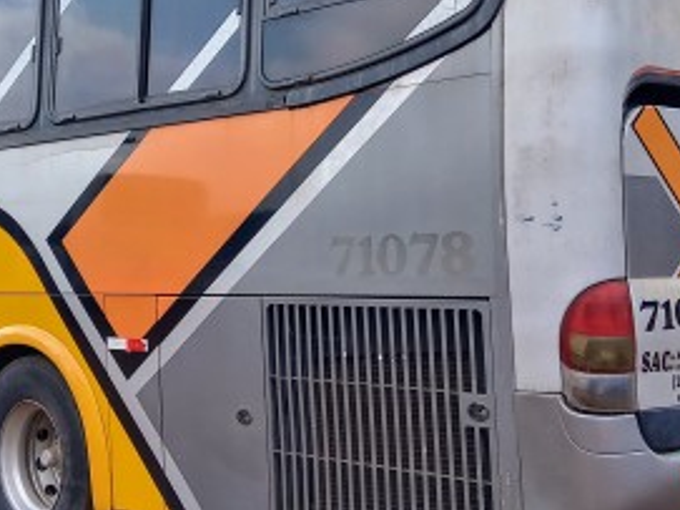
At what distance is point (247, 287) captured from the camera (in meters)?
6.00

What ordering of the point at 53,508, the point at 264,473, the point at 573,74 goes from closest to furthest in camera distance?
the point at 573,74 < the point at 264,473 < the point at 53,508

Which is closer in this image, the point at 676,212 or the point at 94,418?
the point at 676,212

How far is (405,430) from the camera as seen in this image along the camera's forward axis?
536 centimetres

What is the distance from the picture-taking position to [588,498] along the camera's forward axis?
4.90 meters

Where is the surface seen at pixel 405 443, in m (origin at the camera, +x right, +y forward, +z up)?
(0.24, 5.36, -0.72)

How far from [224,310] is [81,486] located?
4.71 ft

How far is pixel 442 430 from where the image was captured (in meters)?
5.25

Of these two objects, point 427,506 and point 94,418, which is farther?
point 94,418

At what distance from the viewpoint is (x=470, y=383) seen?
516 centimetres

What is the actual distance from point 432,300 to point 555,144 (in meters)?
0.77

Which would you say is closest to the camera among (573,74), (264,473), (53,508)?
(573,74)

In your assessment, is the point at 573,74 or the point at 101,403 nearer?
the point at 573,74

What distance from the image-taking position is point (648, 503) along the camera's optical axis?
498 cm

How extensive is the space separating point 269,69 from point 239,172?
1.56 ft

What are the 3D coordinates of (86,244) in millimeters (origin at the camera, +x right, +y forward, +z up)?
(-1284, 6875, 49)

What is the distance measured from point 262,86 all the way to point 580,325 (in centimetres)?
187

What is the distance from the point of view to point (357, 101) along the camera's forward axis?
5549 millimetres

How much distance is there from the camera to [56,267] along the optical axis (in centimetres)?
708

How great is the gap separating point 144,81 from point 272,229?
1.28 metres

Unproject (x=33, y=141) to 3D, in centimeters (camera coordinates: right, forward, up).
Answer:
(-166, 731, 61)

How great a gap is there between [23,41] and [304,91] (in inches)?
95.2

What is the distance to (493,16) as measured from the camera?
5.09m
